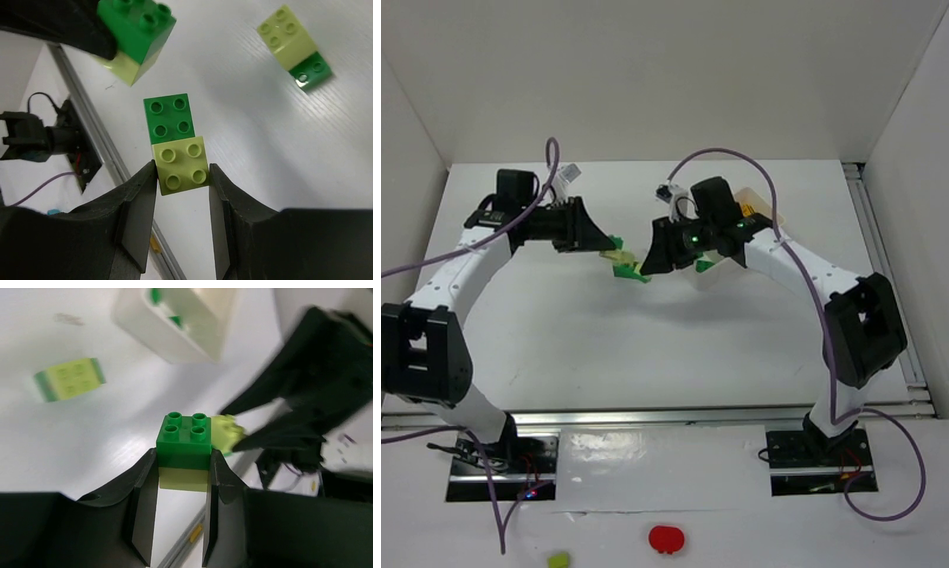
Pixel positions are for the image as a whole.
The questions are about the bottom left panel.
Estimate the distance between the camera and the white tray at [166, 337]. No need to be exact. Answer in a sentence.
The range from the camera to the white tray at [166, 337] is 30 cm.
In three-dimensional space, how far apart are the surface at [335, 371] and the white tray at [166, 337]? No need to be exact. Reply in plain English.
Straight-line distance, the surface at [335, 371] to the white tray at [166, 337]: 20 cm.
What's the camera's distance to the surface at [362, 308]? No need to be exact. Answer in a sentence.
The photo places the surface at [362, 308] at a depth of 16 cm.
The surface at [132, 476] or the surface at [335, 371]: which one is nearer the camera? Answer in a sentence.
Of the surface at [335, 371] and the surface at [132, 476], the one nearer the lens is the surface at [132, 476].
Which is the far one, the surface at [72, 396] or the surface at [208, 444]? Answer in a sentence.
Comparing the surface at [208, 444] and the surface at [72, 396], the more distant object is the surface at [72, 396].
